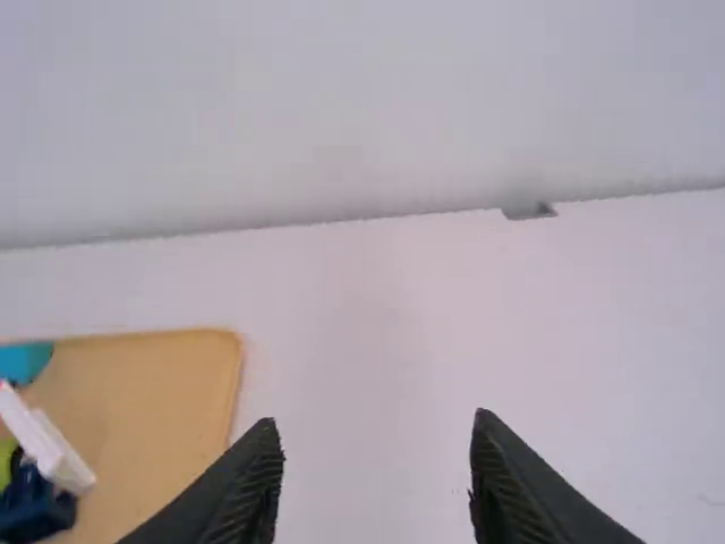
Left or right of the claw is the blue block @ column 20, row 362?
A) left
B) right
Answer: A)
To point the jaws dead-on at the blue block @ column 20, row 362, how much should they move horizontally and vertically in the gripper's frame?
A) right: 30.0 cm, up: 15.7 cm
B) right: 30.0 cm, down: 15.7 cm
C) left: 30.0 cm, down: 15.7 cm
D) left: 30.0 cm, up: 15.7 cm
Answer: C)
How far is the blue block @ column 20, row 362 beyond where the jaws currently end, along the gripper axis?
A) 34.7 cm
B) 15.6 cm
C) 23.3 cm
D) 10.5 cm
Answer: C)
